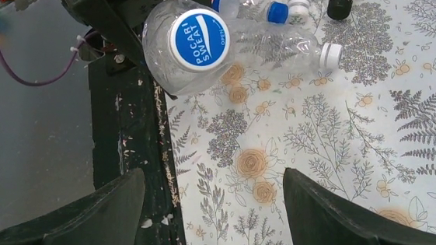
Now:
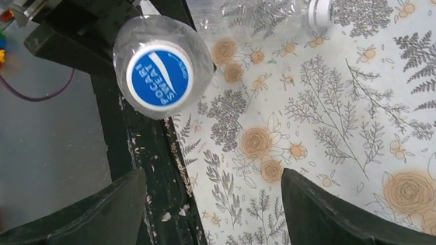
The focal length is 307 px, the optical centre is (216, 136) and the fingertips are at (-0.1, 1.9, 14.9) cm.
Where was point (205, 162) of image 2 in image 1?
[197, 175]
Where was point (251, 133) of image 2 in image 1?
[248, 153]
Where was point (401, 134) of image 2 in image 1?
[388, 175]
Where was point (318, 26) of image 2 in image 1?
[326, 68]
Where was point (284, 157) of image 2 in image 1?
[278, 181]
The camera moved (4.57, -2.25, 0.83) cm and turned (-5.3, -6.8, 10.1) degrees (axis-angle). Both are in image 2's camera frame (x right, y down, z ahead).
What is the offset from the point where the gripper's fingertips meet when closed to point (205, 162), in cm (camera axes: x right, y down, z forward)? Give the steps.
In image 1: (197, 175)
Lens distortion: small
With the camera's turn undone = (197, 175) rotated by (5.3, 6.8, -10.1) degrees = (238, 146)
Parallax in x = 238 - 205 = 33 px
Pixels from centre = 238 - 216 = 22 px
Depth = (focal length * move right - pixels from centre * move ahead) / parallax = (307 * 4.57 - 22 * 0.83) / 33 = (1402.99 - 18.26) / 33 = 1384.73 / 33 = 42.0 cm
Right of the camera = (x - centre x) * depth / focal length = (205 - 216) * 42.0 / 307 = -1.5 cm
Down from the camera = (y - centre y) * depth / focal length = (162 - 136) * 42.0 / 307 = 3.6 cm
Offset = (right, down, depth) - fingertips = (-1.5, 3.6, 42.0) - (-0.1, 1.9, 14.9) = (-1.4, 1.7, 27.1) cm
Would closing now pinch that exact spot? no
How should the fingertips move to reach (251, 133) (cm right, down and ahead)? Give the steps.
In image 1: (248, 153)
Lens distortion: small
With the camera's turn undone = (248, 153) rotated by (5.3, 6.8, -10.1) degrees = (285, 115)
Parallax in x = 285 - 251 = 34 px
Pixels from centre = 285 - 216 = 69 px
Depth = (focal length * move right - pixels from centre * move ahead) / parallax = (307 * 4.57 - 69 * 0.83) / 34 = (1402.99 - 57.27) / 34 = 1345.72 / 34 = 39.6 cm
Right of the camera = (x - centre x) * depth / focal length = (251 - 216) * 39.6 / 307 = 4.5 cm
Down from the camera = (y - centre y) * depth / focal length = (133 - 136) * 39.6 / 307 = -0.4 cm
Offset = (right, down, depth) - fingertips = (4.5, -0.4, 39.6) - (-0.1, 1.9, 14.9) = (4.6, -2.3, 24.7) cm
Would closing now pinch that exact spot? no
